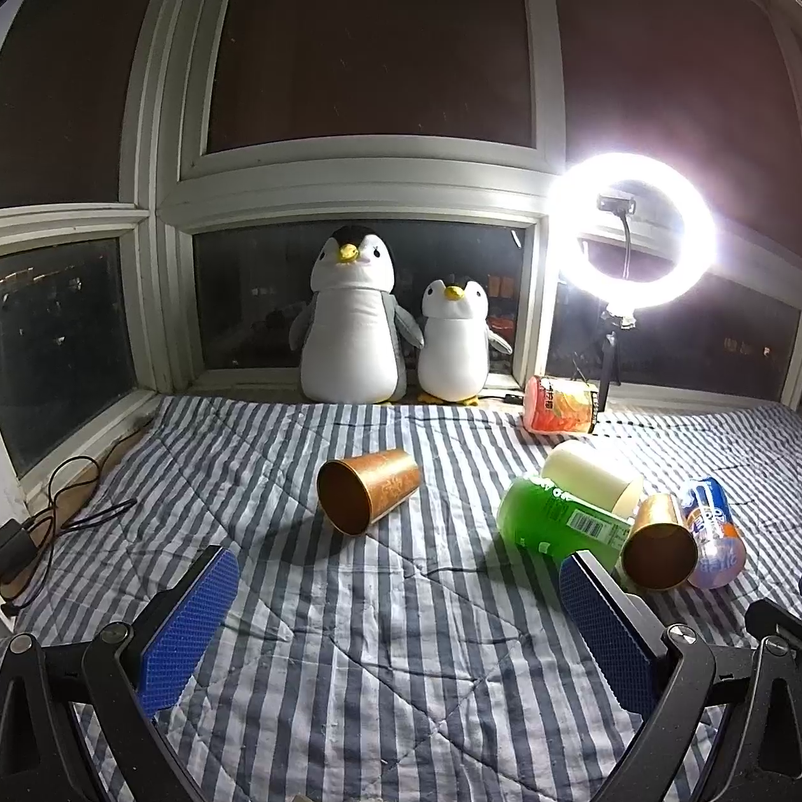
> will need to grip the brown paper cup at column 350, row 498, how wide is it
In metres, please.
0.062 m
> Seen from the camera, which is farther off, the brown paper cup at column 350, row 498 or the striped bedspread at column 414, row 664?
the brown paper cup
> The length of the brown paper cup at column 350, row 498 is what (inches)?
3.9 in
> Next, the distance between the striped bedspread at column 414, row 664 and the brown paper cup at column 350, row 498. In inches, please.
7.3 in
